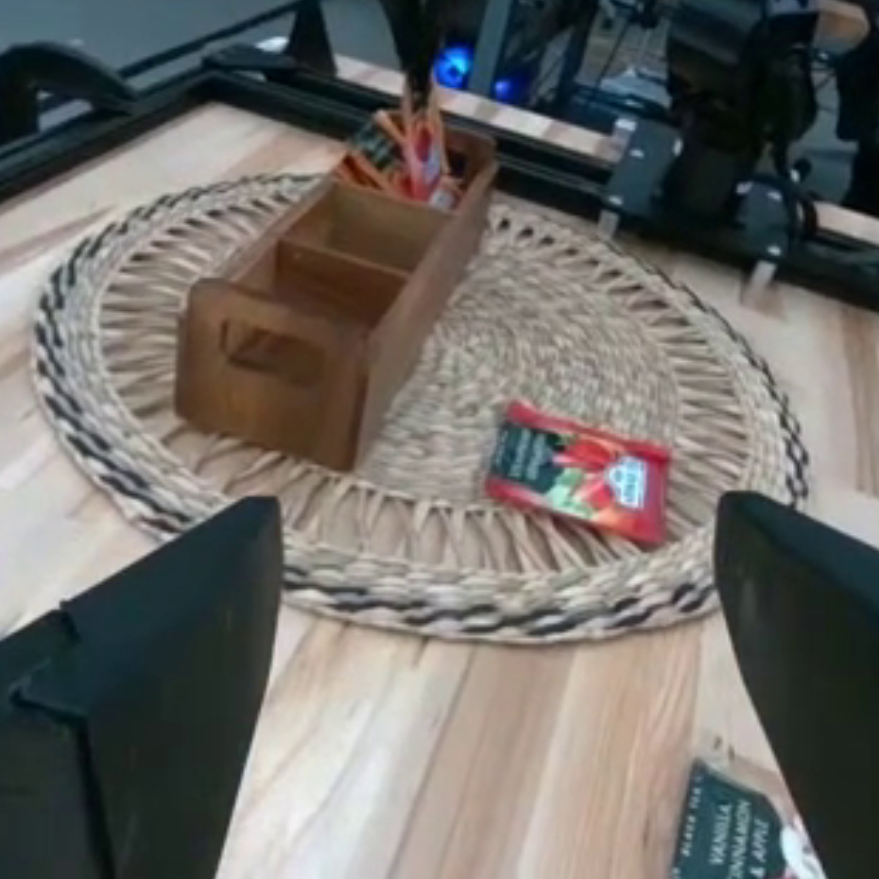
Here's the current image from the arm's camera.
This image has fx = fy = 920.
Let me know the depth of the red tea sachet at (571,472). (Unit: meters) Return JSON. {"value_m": 0.391}
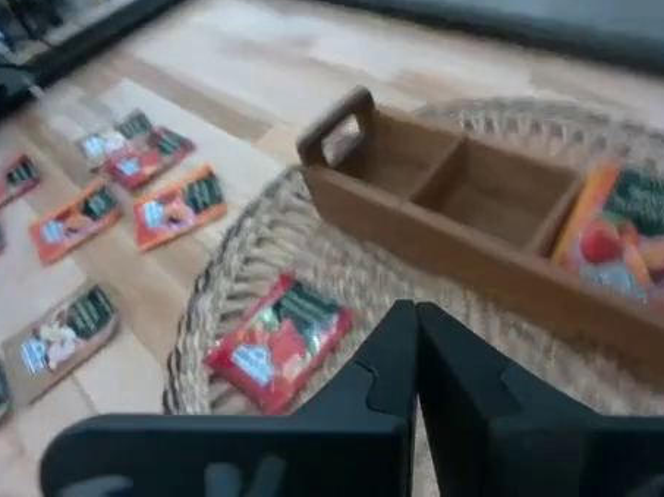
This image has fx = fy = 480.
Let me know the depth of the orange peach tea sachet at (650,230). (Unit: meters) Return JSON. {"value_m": 0.229}
